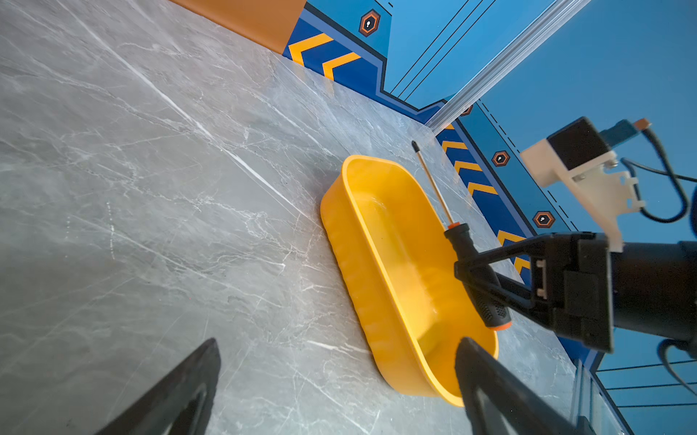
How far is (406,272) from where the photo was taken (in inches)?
13.59

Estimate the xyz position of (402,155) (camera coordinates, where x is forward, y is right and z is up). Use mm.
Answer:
(549, 137, 121)

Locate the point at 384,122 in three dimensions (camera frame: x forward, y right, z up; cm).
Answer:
(58.1, 10.3, 20.1)

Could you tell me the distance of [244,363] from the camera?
176 mm

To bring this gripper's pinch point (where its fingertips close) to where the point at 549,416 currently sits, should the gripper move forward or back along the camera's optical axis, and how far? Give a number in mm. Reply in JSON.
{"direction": "back", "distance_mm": 33}

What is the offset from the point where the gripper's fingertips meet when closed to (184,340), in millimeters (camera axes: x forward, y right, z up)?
(68, -103, -28)

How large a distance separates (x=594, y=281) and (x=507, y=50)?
0.788m

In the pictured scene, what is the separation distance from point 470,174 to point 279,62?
2.176 feet

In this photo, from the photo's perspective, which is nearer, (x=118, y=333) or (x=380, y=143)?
(x=118, y=333)

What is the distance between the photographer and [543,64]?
2.215ft

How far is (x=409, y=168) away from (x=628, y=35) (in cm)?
60.2

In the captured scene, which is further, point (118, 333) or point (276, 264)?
point (276, 264)

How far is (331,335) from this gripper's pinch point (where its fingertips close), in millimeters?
147

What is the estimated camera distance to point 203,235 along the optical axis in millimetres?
202

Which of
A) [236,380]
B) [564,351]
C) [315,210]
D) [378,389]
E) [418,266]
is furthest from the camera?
[564,351]

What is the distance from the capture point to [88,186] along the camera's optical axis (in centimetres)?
17.1

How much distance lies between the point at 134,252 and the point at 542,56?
968 mm

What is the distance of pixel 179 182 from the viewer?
0.211 metres

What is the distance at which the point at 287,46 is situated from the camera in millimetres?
463

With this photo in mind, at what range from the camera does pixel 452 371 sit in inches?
9.91

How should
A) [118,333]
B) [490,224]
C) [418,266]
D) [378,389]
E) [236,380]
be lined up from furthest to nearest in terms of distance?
[490,224] → [418,266] → [378,389] → [236,380] → [118,333]

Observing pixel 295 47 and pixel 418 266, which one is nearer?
pixel 418 266

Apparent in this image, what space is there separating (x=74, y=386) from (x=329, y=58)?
1.841ft

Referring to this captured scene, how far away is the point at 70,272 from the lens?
0.476 ft

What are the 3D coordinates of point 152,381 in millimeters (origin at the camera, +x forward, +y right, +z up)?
(144, -111, -93)

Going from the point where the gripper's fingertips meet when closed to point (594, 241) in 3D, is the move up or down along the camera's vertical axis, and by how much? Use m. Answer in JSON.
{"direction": "up", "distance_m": 0.034}

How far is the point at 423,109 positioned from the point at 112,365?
0.859m
